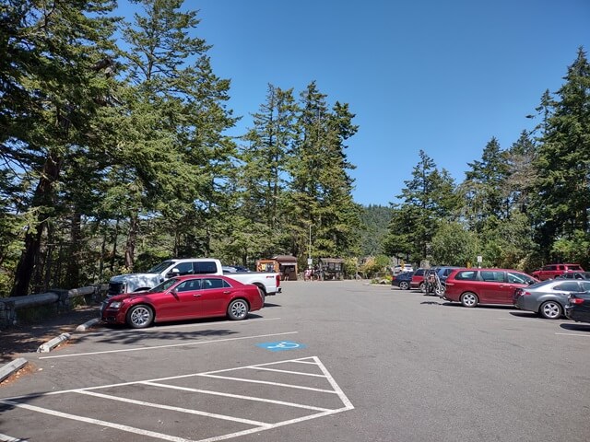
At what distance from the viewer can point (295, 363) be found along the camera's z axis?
335 inches

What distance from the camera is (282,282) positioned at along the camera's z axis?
4869 cm

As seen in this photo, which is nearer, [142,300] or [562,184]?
[142,300]

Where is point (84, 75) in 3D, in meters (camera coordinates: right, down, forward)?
(-5.36, -3.69, 11.52)

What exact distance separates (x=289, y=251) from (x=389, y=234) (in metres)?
20.2

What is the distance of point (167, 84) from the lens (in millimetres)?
30719

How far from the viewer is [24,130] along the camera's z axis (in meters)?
10.1

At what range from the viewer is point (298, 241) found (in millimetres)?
65125

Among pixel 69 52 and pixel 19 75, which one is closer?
pixel 19 75

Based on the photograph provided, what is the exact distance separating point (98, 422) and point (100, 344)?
5.78m

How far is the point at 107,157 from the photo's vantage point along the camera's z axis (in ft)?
58.7

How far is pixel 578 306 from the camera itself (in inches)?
512

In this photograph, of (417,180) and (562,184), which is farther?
(417,180)

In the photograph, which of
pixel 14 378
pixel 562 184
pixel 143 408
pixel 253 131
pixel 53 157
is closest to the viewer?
pixel 143 408

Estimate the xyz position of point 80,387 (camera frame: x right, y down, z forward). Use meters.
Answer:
(-3.27, 2.54, 6.90)

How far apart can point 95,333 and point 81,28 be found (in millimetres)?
9677

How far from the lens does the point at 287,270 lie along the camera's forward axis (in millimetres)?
53625

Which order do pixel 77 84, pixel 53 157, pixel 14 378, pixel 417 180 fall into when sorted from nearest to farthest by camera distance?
pixel 14 378
pixel 77 84
pixel 53 157
pixel 417 180

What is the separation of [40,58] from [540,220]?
5312 centimetres

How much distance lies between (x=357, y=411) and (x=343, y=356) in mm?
3392

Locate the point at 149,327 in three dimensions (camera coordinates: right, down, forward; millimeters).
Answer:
(-4291, 3147, 13383)

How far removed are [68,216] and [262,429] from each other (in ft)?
60.9

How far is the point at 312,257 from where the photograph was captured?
62.9 metres
